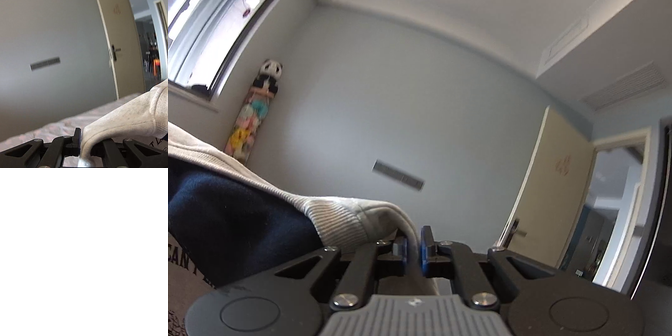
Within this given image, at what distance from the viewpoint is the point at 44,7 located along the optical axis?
5.554 feet

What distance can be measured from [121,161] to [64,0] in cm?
222.1

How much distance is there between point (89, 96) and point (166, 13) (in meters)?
1.846

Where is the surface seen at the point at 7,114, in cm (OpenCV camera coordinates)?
(-112.1, 42.0, 168.0)

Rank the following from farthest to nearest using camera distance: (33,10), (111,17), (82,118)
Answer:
(111,17) > (33,10) > (82,118)

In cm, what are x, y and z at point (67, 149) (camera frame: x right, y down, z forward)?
(-1.3, 5.0, 9.1)

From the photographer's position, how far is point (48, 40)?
1784 millimetres

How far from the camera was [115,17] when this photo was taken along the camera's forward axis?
1.939 metres

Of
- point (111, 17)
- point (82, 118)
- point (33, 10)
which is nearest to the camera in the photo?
point (82, 118)

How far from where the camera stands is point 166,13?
1.544 meters

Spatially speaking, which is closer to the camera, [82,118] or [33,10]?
[82,118]

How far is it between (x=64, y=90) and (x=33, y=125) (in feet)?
2.346

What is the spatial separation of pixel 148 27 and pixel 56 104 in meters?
3.562

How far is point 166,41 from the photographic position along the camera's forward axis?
8.657 feet

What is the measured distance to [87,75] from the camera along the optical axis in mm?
2033

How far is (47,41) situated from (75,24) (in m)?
0.496

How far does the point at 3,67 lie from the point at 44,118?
969mm

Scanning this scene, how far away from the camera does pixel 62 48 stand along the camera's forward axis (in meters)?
1.862

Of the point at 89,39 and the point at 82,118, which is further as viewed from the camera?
the point at 89,39

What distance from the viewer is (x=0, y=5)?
144.4cm

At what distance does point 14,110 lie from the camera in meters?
1.710

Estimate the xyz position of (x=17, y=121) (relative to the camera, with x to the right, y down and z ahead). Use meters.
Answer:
(-0.986, 0.539, 1.738)

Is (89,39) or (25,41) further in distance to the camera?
(89,39)
